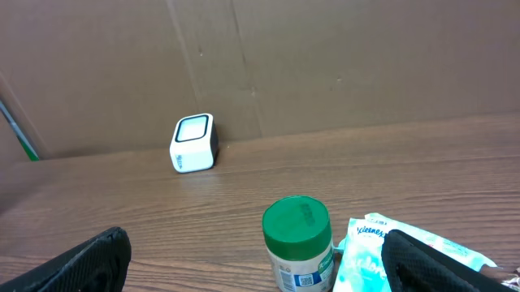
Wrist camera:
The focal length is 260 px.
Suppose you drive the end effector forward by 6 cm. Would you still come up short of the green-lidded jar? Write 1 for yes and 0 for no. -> 1
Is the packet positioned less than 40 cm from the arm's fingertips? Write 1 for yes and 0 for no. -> 1
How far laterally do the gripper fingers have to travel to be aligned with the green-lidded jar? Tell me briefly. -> Close to 3.5 cm right.
